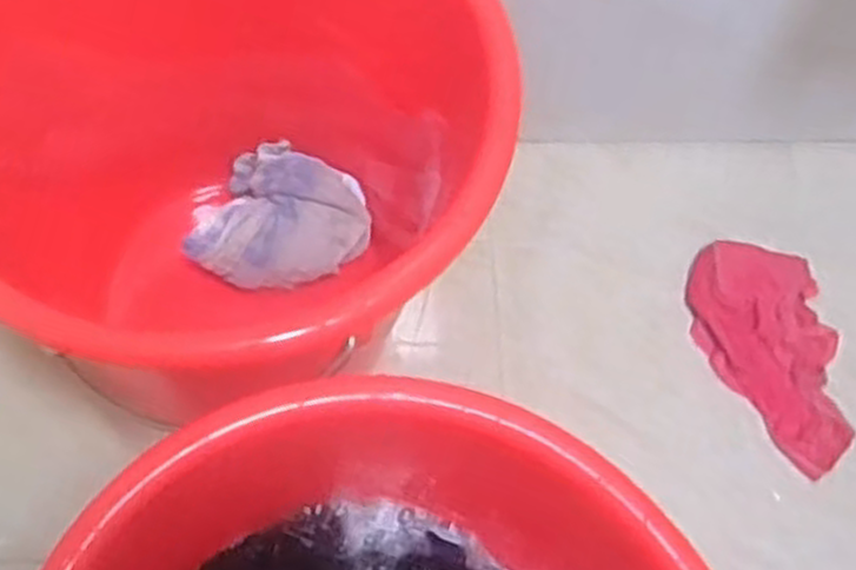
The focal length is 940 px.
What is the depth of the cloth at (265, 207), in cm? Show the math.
Edges: (182, 242), (371, 242)
True size ≈ 16.4 cm
Apparent size = 371 - 182 = 189 px
Distance from the camera = focal length * true size / apparent size = 940 * 16.4 / 189 = 81.6 cm
